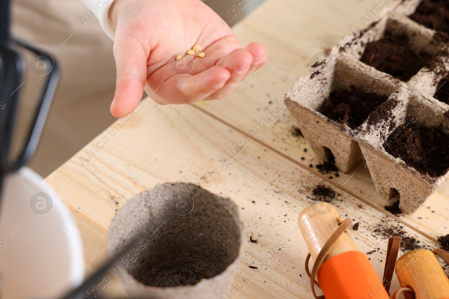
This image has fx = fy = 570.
(1) So how far away from us is the leather loop strap located at column 322, row 257 in this picture? Measure in centimetres. Round it. Just the number.
Solution: 29
